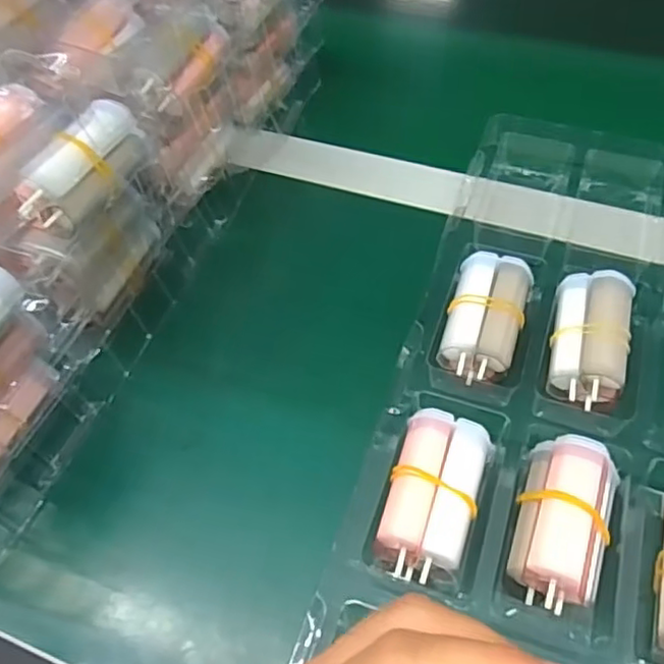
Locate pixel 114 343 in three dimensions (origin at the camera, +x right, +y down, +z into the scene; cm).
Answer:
(-11.5, 0.6, 34.3)

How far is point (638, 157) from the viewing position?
15.07 inches

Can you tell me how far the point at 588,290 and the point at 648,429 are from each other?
0.240ft

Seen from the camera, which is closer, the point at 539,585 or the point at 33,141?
the point at 539,585

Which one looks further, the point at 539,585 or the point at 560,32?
the point at 560,32

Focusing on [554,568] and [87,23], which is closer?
[554,568]

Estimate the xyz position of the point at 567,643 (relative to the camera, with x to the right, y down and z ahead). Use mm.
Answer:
(95, 124, 258)

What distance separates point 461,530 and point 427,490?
0.02 meters

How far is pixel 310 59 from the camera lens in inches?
18.27

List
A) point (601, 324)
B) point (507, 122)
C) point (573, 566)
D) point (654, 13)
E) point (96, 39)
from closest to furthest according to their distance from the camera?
point (573, 566) → point (601, 324) → point (96, 39) → point (507, 122) → point (654, 13)

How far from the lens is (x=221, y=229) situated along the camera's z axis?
0.40 m

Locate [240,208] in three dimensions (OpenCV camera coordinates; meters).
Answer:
(-0.058, -0.080, 0.411)

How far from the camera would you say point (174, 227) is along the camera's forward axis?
0.37 m

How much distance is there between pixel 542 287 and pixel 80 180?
0.23m

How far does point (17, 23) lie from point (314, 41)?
0.19 m

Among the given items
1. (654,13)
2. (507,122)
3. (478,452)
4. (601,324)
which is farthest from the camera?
(654,13)

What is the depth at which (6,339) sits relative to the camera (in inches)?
11.53

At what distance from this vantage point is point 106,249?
32.8cm

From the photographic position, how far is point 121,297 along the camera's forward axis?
13.92 inches

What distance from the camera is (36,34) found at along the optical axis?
37.9cm

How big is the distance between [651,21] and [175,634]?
158.8 cm

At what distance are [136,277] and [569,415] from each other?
0.795 feet

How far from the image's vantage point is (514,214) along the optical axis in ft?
1.29
